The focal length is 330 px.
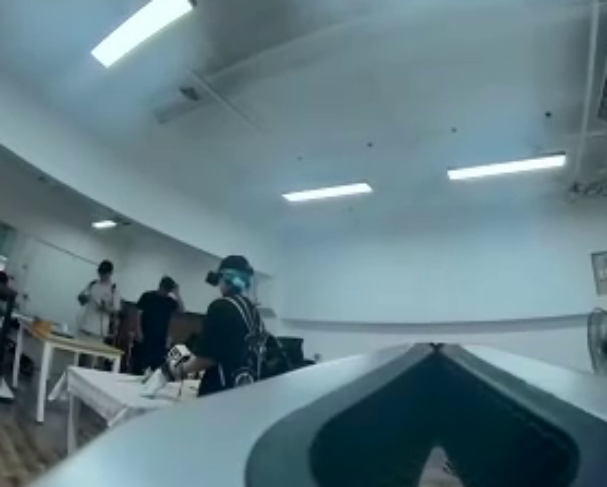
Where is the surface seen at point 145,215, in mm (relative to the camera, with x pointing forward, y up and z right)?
(4208, 291, -1935)

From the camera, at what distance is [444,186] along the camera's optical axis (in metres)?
4.327

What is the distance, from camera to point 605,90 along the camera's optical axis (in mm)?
1596

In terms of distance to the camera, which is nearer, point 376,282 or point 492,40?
point 492,40

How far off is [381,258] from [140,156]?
138.77 inches

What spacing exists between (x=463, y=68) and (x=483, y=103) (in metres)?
0.530

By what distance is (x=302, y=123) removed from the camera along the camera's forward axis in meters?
3.839

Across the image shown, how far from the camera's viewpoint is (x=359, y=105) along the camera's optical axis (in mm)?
3316

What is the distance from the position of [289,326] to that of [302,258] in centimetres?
116.6

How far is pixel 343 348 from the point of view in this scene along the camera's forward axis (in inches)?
204.34

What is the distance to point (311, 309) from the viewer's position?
559.9 cm

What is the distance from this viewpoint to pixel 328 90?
10.546ft

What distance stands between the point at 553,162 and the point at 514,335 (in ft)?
7.895

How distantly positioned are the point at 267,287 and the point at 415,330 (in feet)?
8.872

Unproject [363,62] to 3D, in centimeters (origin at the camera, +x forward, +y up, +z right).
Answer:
(270.2, 163.6, 44.9)

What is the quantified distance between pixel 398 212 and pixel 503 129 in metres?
2.283

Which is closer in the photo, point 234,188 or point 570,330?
point 570,330

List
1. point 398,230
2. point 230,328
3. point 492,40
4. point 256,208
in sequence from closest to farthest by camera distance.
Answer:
point 230,328
point 492,40
point 398,230
point 256,208

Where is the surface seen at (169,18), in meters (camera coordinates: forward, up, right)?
(1.949, 1.369, -0.985)

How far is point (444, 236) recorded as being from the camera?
14.693 ft

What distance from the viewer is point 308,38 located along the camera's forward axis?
2604 millimetres

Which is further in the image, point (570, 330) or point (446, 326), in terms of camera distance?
point (446, 326)

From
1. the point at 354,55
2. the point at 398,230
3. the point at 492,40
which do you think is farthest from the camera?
the point at 398,230
